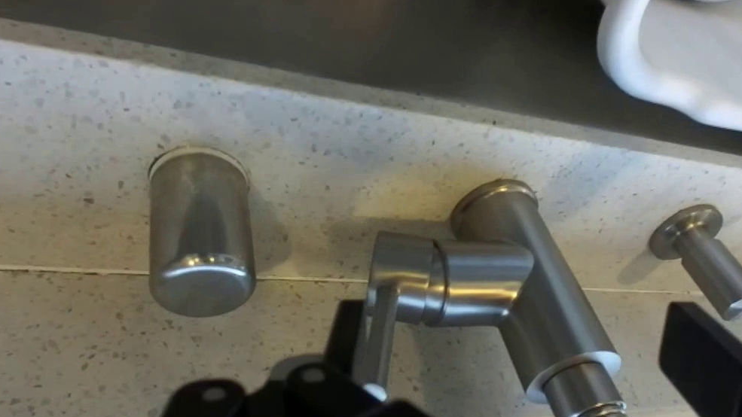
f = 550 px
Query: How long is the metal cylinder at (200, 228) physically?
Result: About 0.077 m
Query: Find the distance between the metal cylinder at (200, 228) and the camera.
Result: About 0.228 m
